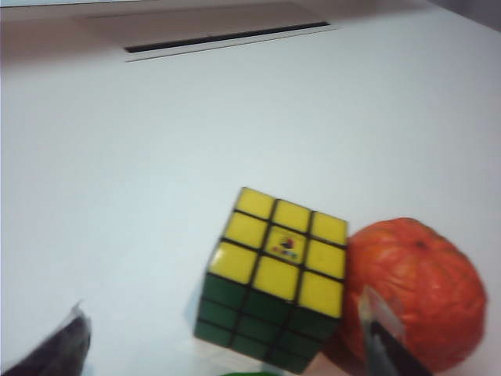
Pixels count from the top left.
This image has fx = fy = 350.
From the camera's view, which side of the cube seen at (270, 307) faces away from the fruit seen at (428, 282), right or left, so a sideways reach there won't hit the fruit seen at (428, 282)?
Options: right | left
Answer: left
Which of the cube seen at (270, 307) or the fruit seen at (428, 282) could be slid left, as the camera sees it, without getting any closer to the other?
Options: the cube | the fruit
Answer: the cube
